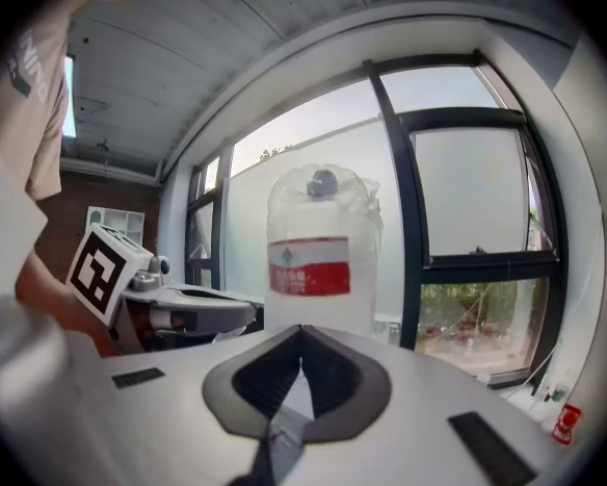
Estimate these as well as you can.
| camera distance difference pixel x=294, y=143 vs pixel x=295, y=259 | 0.87 metres |
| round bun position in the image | no round bun in view |
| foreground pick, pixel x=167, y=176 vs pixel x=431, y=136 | pixel x=431, y=136 |
